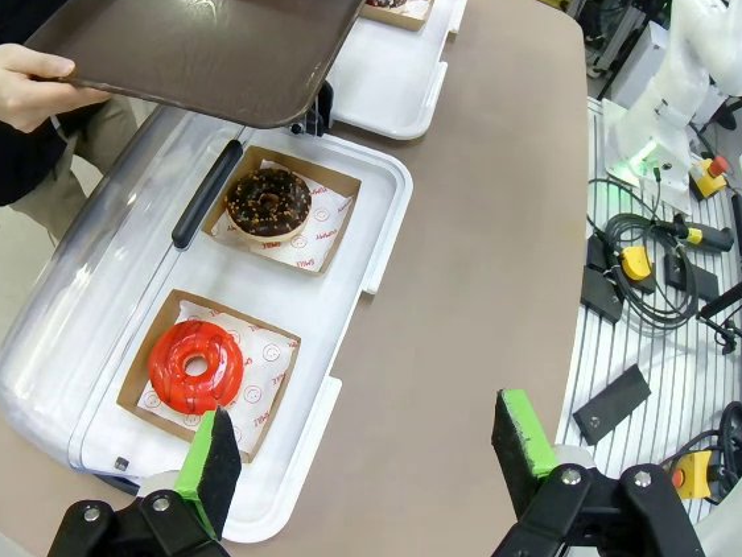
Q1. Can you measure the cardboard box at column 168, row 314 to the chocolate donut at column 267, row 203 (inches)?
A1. Roughly 6.3 inches

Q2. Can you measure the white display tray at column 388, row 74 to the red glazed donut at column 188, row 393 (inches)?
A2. Roughly 21.4 inches

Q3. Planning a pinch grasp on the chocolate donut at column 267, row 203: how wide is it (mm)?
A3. Roughly 91 millimeters

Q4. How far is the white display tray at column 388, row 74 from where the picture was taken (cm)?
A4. Roughly 68.5 centimeters

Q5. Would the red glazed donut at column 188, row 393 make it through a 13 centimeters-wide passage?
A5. Yep

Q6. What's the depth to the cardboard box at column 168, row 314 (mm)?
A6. Roughly 464 millimeters

